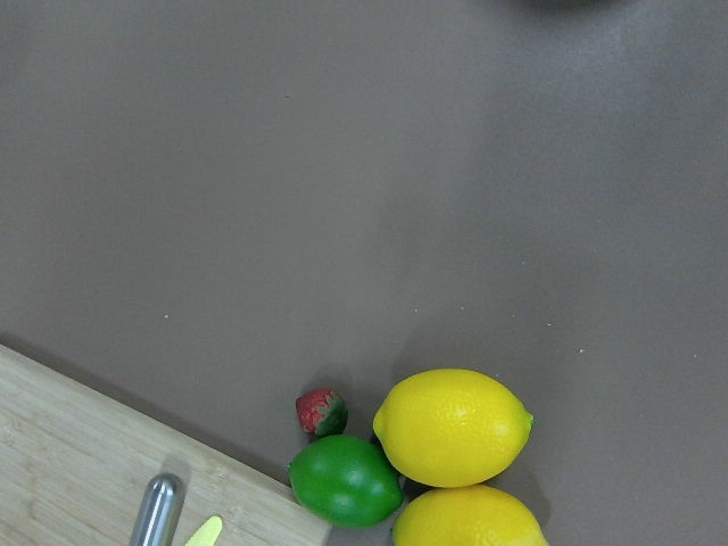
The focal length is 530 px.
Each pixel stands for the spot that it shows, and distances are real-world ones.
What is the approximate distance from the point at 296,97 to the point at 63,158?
20.8 centimetres

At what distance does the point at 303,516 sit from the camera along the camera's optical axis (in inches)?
13.69

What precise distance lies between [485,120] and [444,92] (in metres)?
0.035

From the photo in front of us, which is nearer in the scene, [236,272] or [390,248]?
[390,248]

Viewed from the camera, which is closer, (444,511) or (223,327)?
(444,511)

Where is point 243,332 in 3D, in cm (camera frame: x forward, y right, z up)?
(38.5, -8.9, -4.5)

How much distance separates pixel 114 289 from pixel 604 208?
0.363m

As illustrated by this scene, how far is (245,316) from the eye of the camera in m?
0.386

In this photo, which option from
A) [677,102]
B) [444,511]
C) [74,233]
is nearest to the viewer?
[444,511]

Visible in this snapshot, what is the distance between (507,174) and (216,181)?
214 millimetres

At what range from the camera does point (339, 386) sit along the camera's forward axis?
36.5cm

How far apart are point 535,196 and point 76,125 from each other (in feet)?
1.209

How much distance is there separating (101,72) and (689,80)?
1.427 ft

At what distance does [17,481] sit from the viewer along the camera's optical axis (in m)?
0.402

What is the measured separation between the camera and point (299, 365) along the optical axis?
37.3cm

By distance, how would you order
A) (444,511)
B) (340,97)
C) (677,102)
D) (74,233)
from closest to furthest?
1. (444,511)
2. (677,102)
3. (340,97)
4. (74,233)

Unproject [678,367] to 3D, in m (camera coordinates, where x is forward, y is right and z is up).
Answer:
(0.317, 0.189, -0.058)

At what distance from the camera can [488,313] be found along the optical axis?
1.133 ft

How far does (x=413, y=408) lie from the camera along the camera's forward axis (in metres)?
0.296

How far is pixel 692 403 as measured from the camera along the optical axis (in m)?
0.314

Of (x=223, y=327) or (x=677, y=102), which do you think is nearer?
(x=677, y=102)

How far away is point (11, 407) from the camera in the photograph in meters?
0.409

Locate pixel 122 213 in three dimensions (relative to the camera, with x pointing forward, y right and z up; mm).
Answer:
(418, -193, 46)
